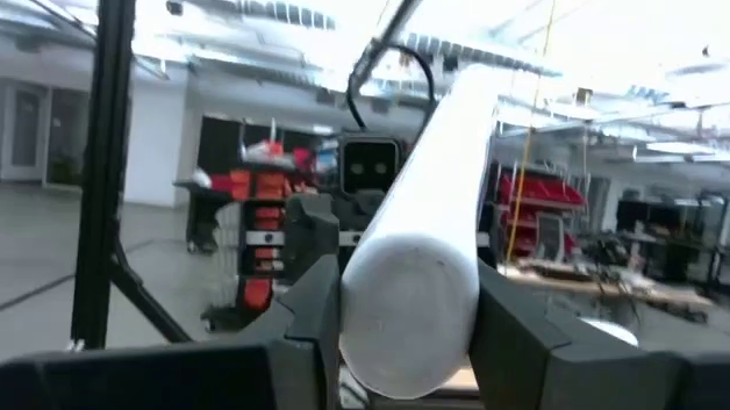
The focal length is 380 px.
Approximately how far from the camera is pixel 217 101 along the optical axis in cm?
443.7

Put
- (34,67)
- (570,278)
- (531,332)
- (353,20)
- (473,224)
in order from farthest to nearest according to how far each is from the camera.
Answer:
1. (34,67)
2. (353,20)
3. (570,278)
4. (473,224)
5. (531,332)

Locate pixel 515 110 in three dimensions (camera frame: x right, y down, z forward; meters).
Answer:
(1.803, -1.126, 4.479)

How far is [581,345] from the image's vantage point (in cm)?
6.0

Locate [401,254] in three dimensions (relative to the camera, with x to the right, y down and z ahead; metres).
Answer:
(0.008, 0.011, 0.084)

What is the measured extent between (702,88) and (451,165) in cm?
537.7

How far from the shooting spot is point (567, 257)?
13.520ft

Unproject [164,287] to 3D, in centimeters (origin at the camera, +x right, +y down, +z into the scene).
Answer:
(-160.0, 65.9, 300.1)

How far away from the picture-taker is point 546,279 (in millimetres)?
2337

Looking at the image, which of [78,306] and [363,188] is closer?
[363,188]

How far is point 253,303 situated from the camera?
2.596 meters

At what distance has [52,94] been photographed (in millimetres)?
4333

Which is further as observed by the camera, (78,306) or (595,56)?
(595,56)

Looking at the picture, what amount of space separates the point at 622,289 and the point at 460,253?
2832 millimetres

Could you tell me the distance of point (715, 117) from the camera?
4.304 m

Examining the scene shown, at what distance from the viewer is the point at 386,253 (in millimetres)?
84

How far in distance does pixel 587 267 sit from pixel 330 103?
3109 mm

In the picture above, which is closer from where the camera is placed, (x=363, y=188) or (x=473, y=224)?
(x=473, y=224)

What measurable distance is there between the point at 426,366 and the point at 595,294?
2.685 meters

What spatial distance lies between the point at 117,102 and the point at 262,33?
3607 mm

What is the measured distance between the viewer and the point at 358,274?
85 millimetres

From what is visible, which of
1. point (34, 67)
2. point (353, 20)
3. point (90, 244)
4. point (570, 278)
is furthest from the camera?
point (34, 67)

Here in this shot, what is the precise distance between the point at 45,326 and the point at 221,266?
41.21 inches
